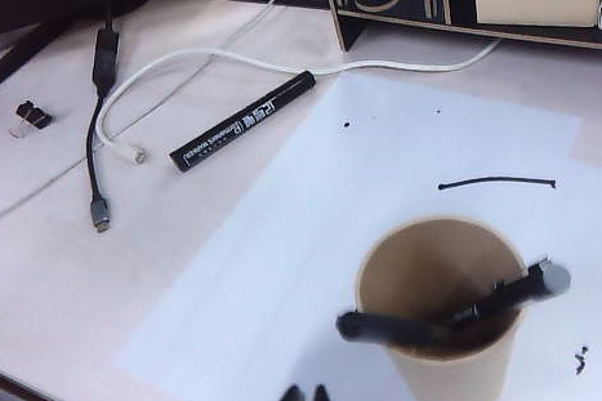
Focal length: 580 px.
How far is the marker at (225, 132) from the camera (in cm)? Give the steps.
Real span ≈ 13.8 cm
Opposite edges: (175, 163), (314, 78)
Span in the image = √((314 − 175)² + (163 − 78)²) = 163 px
Depth = focal length × real span ÷ span in the image = 580 × 13.8 ÷ 163 = 49.1 cm
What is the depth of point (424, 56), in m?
0.521
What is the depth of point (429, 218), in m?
0.281
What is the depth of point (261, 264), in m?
0.399
